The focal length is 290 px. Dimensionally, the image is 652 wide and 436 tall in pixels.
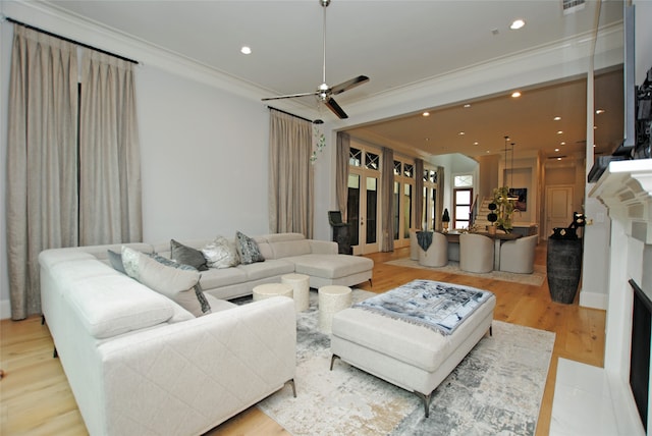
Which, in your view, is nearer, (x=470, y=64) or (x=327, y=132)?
(x=470, y=64)

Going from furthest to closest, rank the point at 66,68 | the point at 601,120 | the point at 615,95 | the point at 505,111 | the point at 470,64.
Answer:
1. the point at 505,111
2. the point at 470,64
3. the point at 66,68
4. the point at 601,120
5. the point at 615,95

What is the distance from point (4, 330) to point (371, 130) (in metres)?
6.80

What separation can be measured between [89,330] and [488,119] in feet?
22.6

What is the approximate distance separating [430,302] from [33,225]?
403cm

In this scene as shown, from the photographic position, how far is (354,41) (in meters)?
3.61

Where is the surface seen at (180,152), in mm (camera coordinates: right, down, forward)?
(-2096, -949, 4203)

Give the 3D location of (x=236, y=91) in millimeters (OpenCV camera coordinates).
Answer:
(-1490, -2120, 4867)

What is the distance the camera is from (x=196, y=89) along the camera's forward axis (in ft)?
14.3

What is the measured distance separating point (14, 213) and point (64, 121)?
1089 mm

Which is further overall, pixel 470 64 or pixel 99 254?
pixel 470 64

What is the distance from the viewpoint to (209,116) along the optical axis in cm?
452

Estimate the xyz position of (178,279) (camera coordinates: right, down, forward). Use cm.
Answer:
(-89, 37, 176)

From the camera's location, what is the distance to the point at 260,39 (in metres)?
3.61

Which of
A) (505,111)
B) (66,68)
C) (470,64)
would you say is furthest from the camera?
(505,111)

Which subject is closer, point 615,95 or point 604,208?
point 615,95

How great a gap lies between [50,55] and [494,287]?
256 inches

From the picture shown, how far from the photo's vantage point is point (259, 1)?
2.92 m

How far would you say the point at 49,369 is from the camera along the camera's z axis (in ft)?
7.32

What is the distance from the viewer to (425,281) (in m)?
3.01

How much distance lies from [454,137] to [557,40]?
3893mm

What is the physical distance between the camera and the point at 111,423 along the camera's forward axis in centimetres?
114

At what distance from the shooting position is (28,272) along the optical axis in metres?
3.09
